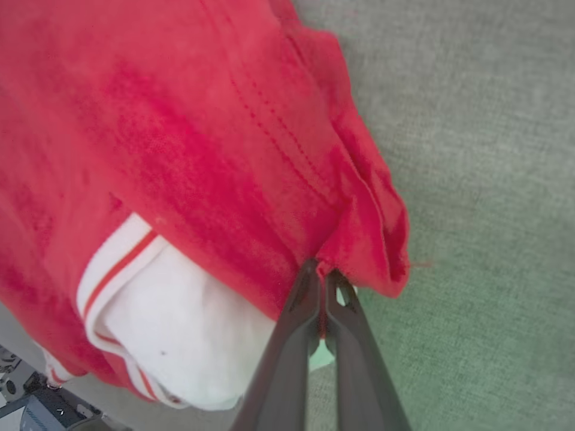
Estimate how far from the lens pixel (492, 385) is. Give it in mm.
102
Estimate how far from the lens pixel (538, 60) is. Give it in mm.
97
Estimate how far from the lens pixel (556, 193) is. Give it in mm.
95
Estimate how far from the lens pixel (535, 360) is. Give it in mm.
97
Estimate how far from the lens pixel (430, 393) is. Give it in mm.
110
Estimate how far from the lens pixel (492, 301) is. Give it in mm.
102
the depth at pixel (541, 123)? Give it in mm.
97
